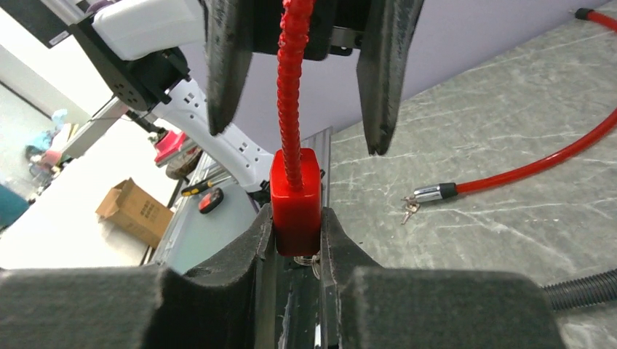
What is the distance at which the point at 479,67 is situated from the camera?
2.138 ft

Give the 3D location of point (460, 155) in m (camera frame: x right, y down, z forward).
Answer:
(0.244, -0.029, 0.525)

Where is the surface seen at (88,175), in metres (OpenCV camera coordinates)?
(-1.916, 0.022, 2.654)

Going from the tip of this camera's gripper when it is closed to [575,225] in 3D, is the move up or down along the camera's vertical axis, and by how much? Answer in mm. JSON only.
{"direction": "down", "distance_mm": 42}

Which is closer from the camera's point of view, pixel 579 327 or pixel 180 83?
pixel 579 327

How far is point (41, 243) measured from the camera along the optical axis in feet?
7.05

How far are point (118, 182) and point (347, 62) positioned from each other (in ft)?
9.35

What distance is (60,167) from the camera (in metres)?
2.59

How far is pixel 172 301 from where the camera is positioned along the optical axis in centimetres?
3.5

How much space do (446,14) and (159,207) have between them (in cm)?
286.8

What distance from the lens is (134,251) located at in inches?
105.63

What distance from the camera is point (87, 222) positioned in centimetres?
246.3

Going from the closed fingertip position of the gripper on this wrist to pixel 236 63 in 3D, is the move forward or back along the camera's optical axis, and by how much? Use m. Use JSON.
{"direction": "back", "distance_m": 0.044}

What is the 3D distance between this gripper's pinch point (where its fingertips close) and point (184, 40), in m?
0.26

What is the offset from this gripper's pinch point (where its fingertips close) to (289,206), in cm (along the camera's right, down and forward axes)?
(-0.3, -0.7, -3.9)

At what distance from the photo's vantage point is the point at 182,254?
0.82 meters

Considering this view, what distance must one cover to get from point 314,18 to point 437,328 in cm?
14.9

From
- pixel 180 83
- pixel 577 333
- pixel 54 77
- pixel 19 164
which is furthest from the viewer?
pixel 54 77

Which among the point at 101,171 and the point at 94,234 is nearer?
the point at 94,234

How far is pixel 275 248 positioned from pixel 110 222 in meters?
3.01

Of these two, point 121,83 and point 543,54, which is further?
point 543,54

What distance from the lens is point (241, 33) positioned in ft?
0.35

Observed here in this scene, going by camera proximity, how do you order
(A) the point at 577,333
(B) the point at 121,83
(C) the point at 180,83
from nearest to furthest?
(A) the point at 577,333
(B) the point at 121,83
(C) the point at 180,83

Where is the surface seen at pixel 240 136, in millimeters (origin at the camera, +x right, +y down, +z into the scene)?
(-118, -59, 507)

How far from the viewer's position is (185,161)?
1537mm

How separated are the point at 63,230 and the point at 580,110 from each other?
9.662ft

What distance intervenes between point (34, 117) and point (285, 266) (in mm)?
3152
